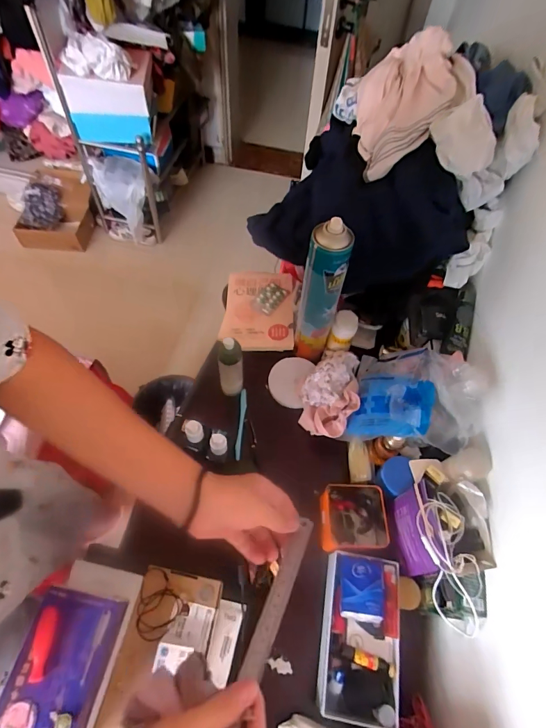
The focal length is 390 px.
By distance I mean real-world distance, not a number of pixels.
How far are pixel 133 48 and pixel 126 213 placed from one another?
0.62 m

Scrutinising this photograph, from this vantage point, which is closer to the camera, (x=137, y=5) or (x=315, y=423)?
(x=315, y=423)

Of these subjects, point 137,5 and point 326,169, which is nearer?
point 326,169

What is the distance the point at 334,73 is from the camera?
1226 mm

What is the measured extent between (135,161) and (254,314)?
138.0cm

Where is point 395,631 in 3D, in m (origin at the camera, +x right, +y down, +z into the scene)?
(0.165, 0.361, 0.530)

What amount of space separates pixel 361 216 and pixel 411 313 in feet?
0.65

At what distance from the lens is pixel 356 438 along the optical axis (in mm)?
658

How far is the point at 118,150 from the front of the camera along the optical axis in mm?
1667

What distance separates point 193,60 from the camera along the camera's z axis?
171.7 centimetres

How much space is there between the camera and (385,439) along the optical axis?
647 mm

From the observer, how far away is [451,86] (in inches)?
23.98

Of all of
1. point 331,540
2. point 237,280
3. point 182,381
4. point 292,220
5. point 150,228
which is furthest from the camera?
point 150,228

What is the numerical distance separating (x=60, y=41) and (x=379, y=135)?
1.46m

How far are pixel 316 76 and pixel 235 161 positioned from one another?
3.999 ft

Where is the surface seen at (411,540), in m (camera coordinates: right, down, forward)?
(0.194, 0.248, 0.552)

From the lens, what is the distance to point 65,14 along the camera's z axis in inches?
56.13

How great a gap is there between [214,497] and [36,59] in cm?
206.1

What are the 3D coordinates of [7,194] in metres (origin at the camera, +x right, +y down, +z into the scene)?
(-1.375, -0.879, 2.036)

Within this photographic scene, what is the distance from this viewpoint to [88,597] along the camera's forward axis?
0.48 metres

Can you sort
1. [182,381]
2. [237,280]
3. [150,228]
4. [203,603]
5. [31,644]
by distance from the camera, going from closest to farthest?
1. [31,644]
2. [203,603]
3. [237,280]
4. [182,381]
5. [150,228]

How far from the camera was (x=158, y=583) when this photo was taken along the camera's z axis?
54.5 cm

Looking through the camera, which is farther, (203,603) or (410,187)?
(410,187)
